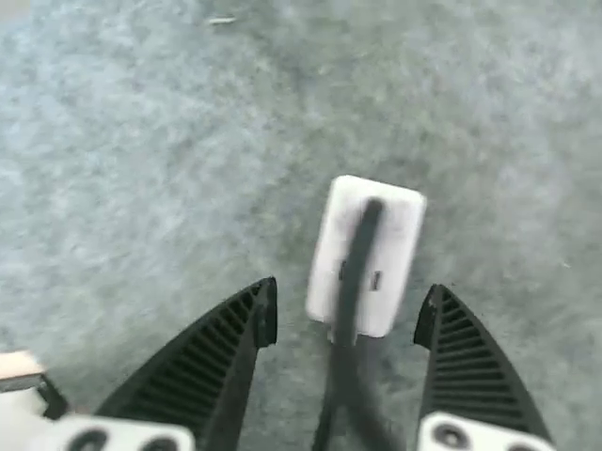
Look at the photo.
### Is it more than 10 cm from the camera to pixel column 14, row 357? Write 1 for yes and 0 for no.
1

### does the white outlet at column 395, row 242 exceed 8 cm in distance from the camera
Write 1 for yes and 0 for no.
1

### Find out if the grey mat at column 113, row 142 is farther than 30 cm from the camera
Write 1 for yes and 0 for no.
0

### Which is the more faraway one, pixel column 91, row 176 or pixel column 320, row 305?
pixel column 91, row 176

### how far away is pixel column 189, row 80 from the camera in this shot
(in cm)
18.5

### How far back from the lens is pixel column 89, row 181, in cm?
18.2

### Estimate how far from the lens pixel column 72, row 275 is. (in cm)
18.1

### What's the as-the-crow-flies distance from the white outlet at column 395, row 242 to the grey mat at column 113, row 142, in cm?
12.5

